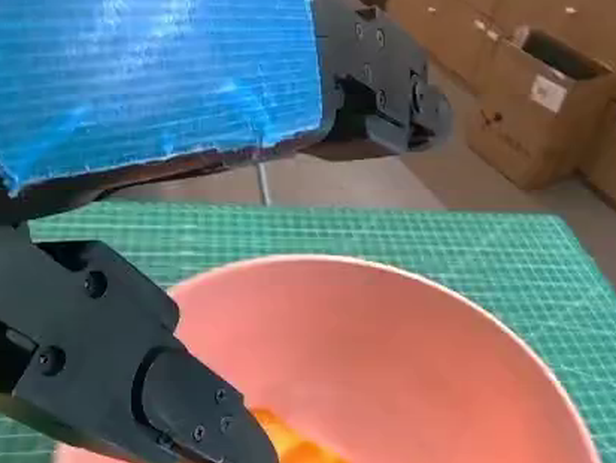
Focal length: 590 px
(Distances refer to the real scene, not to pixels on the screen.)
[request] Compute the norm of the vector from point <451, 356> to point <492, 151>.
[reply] 1.655 meters
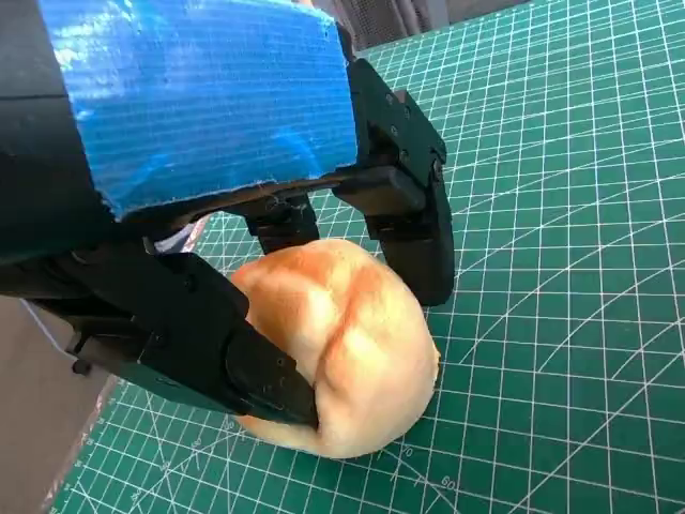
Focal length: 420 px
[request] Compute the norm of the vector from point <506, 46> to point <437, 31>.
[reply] 0.061 meters
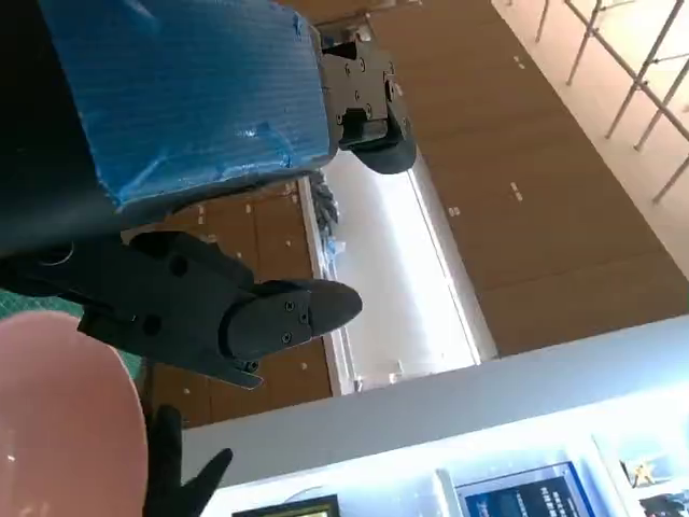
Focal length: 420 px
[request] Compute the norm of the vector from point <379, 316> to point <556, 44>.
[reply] 2.245 meters
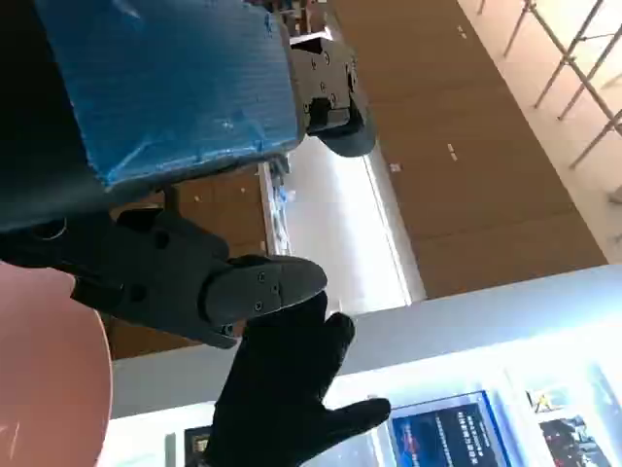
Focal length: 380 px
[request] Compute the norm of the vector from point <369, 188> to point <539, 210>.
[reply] 0.899 meters
